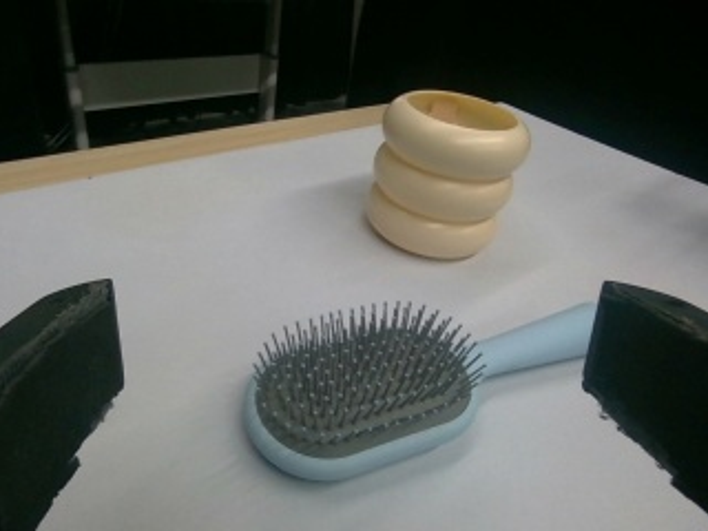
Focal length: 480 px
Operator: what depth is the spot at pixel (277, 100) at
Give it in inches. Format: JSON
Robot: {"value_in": 93.0}
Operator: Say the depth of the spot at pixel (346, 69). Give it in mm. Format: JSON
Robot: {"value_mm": 2478}
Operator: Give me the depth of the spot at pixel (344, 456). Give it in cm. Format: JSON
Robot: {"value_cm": 20.6}
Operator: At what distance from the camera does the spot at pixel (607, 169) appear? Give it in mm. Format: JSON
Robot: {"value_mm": 583}
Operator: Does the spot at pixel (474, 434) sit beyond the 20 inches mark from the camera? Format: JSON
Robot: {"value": false}
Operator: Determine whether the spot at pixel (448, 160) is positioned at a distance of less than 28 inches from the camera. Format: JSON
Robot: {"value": true}
